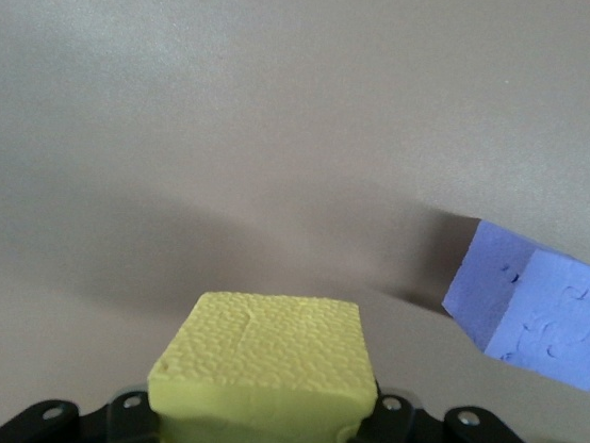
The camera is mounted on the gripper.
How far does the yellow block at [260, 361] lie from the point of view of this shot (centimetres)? 11.5 centimetres
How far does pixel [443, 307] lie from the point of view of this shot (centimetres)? 26.1 centimetres
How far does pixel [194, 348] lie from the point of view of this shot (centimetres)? 12.0 centimetres
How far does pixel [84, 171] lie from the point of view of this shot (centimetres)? 24.7 centimetres
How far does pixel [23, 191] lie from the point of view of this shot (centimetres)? 25.1 centimetres
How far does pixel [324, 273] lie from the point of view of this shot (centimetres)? 25.7 centimetres
